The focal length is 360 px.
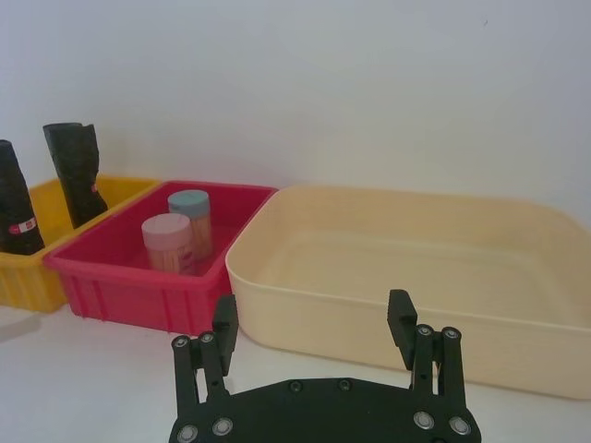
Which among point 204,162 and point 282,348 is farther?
point 204,162

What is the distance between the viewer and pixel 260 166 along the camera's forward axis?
539mm

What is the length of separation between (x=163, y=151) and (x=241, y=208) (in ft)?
0.504

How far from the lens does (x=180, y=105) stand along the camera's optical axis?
0.522 metres

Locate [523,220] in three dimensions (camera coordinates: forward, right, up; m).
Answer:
(0.452, 0.284, 0.002)

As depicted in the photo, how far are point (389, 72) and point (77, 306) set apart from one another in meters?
0.437

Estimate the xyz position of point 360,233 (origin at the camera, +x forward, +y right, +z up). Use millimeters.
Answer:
(505, 88, -17)

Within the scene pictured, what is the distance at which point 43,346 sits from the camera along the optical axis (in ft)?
1.112

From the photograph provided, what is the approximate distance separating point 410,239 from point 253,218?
8.70 inches

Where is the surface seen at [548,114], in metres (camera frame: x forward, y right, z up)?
(0.412, 0.289, 0.122)

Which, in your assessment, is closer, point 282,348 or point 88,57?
point 282,348

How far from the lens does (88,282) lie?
341 millimetres

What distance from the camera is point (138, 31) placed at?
1.596 feet

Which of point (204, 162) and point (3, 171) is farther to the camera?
point (204, 162)

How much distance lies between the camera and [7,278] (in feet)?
1.181

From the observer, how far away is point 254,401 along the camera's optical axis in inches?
4.22

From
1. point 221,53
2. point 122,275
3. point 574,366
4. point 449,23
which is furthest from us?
point 221,53

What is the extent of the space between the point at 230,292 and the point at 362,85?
0.300 metres

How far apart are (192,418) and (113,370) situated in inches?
10.43

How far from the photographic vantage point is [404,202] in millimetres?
485

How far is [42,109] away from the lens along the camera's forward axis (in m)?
0.572

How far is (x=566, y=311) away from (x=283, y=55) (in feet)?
1.412

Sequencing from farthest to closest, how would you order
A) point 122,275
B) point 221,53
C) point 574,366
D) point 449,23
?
point 221,53 > point 449,23 > point 122,275 > point 574,366
